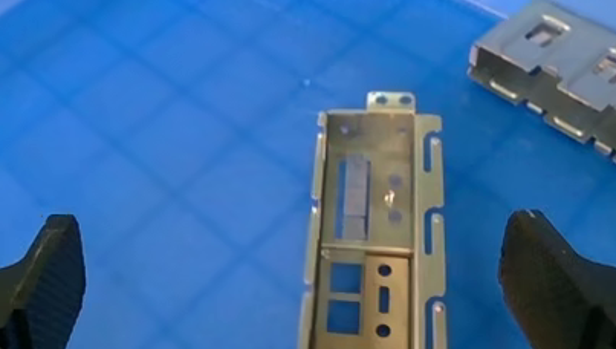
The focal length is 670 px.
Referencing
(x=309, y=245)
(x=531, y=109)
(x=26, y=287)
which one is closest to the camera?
(x=26, y=287)

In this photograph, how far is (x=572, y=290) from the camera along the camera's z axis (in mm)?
128

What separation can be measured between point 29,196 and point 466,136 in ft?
0.463

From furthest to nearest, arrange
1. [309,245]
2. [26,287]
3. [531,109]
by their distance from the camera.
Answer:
[531,109], [309,245], [26,287]

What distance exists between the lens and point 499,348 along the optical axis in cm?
17.4

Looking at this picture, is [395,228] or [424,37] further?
[424,37]

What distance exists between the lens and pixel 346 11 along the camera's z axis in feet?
0.829

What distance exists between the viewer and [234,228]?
199 mm

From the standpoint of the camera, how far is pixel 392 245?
18.5 centimetres

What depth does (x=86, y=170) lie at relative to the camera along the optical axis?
213mm

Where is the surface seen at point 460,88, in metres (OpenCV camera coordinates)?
(0.050, -0.028, 0.227)

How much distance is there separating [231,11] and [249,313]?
0.125 meters

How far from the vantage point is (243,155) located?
0.215m

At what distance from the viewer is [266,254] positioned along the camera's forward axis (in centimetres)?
19.4

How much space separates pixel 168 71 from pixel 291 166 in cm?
6.3

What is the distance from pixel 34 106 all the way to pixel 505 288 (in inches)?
6.64

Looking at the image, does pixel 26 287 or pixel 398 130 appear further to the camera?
pixel 398 130

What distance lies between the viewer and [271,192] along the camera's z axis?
206 mm

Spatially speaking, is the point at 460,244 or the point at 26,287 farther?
the point at 460,244

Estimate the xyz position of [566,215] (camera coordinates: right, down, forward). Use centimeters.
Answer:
(7.3, 1.2, 19.6)

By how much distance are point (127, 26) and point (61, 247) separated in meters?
0.138

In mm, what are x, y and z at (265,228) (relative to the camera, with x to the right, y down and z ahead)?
(-13, 16, 199)

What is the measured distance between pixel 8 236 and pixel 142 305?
0.052m
